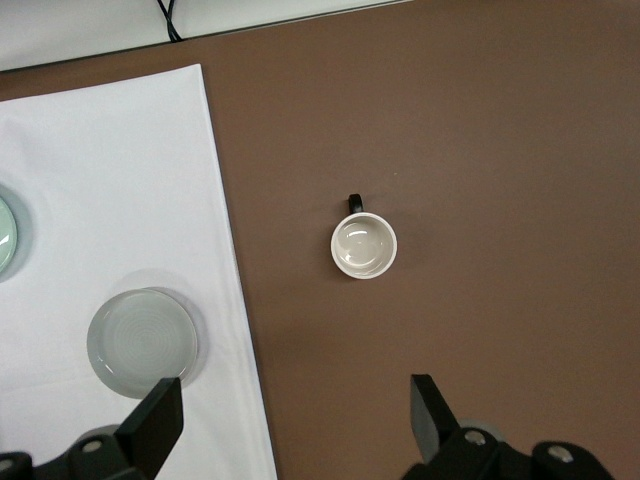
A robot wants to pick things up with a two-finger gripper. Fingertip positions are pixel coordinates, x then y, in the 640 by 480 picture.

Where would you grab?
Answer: [[361, 237], [385, 205]]

